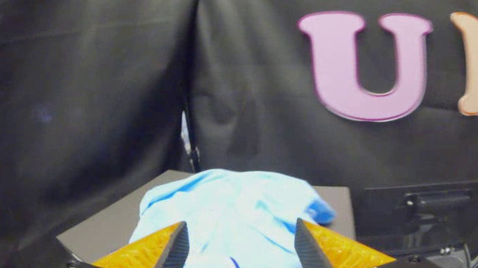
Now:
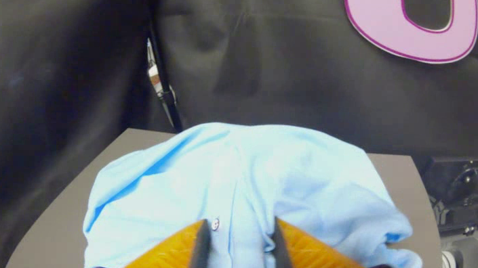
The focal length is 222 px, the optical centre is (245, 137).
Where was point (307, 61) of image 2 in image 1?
[291, 130]
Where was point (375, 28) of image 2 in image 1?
[337, 101]
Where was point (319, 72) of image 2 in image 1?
[300, 137]
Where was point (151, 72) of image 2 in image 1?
[183, 134]
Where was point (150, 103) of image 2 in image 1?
[181, 159]
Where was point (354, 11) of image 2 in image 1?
[321, 89]
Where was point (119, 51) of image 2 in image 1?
[164, 118]
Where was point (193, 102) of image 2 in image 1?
[212, 159]
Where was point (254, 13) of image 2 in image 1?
[255, 97]
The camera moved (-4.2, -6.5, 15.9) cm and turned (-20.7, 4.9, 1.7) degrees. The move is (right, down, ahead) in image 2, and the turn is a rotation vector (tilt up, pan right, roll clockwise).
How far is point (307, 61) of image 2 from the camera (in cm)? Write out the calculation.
Match in image 1: (291, 130)
Lens distortion: too large to triangulate
Depth ≈ 36.3 cm
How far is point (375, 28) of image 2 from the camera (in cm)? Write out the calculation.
Match in image 1: (337, 101)
Lens distortion: too large to triangulate
Depth ≈ 28.0 cm
